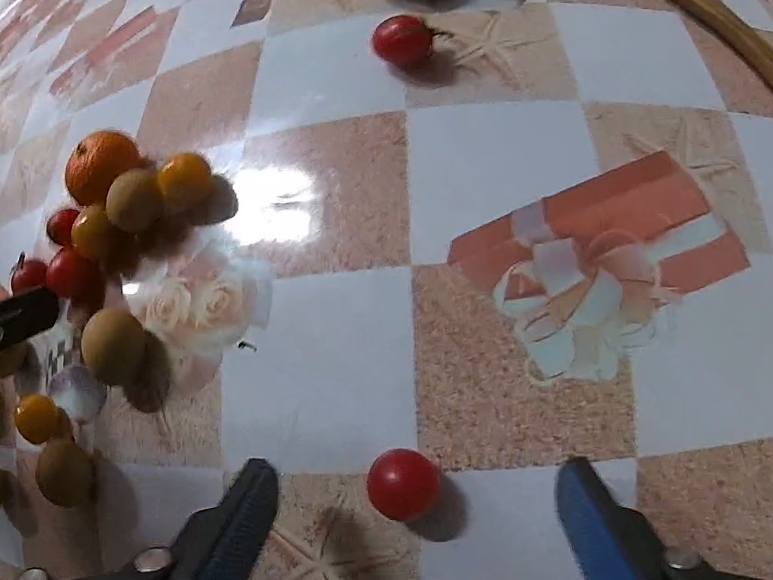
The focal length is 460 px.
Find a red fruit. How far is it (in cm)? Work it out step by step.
Position in the image: (404, 483)
Edge pixels: (367, 484), (438, 484)
Size in pixels = 438 − 367 = 71 px
Physical size ≈ 1.9 cm
Distance from the camera = focal length × physical size ÷ size in pixels = 460 × 1.9 ÷ 71 = 12.3 cm
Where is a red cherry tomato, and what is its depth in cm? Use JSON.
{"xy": [404, 38], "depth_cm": 14.3}
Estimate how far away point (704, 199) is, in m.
0.13
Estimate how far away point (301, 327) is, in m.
0.14
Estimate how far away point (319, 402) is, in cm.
14.0
